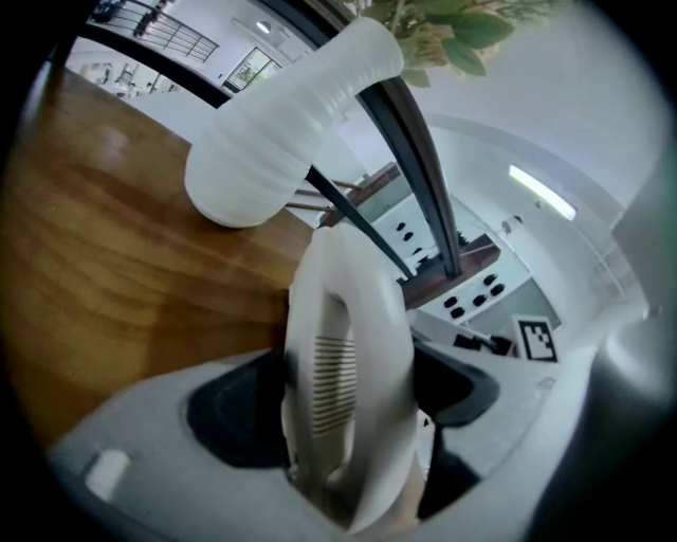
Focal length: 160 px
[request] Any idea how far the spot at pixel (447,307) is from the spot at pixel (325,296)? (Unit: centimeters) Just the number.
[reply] 341.5
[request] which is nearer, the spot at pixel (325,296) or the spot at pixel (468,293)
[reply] spot at pixel (325,296)
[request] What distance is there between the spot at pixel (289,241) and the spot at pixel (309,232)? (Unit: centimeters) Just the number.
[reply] 8.9
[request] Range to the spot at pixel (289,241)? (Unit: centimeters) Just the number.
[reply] 25.1
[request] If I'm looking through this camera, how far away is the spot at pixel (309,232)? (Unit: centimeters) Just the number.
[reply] 33.1
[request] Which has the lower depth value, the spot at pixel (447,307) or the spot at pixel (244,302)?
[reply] spot at pixel (244,302)
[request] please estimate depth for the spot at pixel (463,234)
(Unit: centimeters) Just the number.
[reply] 293.7
